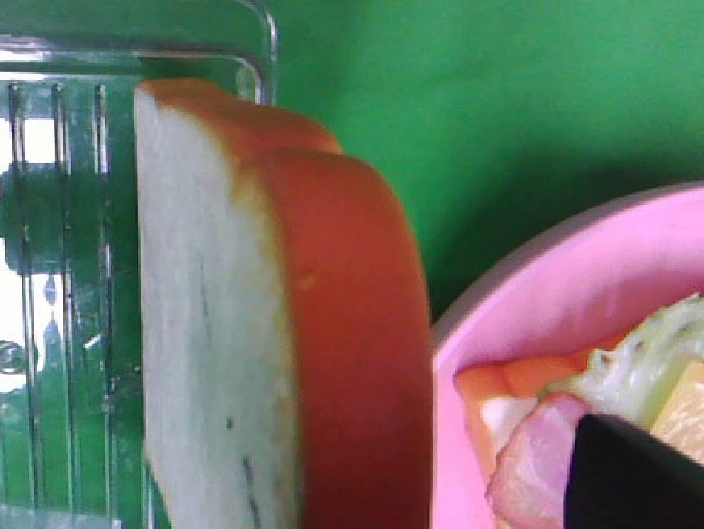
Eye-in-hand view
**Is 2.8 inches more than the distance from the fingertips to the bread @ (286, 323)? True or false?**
True

